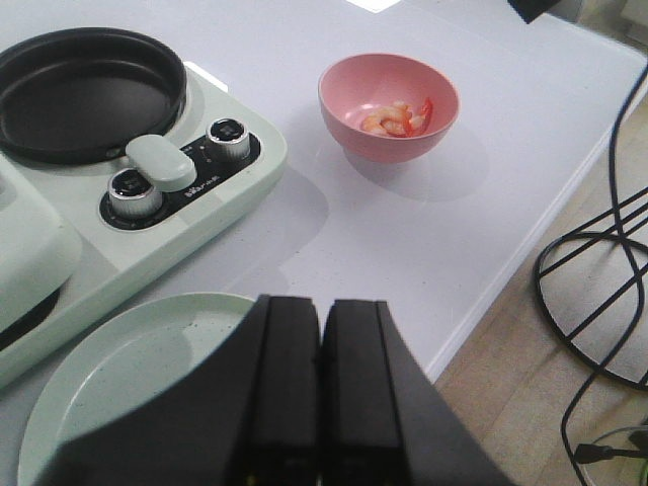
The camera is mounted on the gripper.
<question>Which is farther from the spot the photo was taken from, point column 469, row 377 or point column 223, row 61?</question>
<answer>point column 469, row 377</answer>
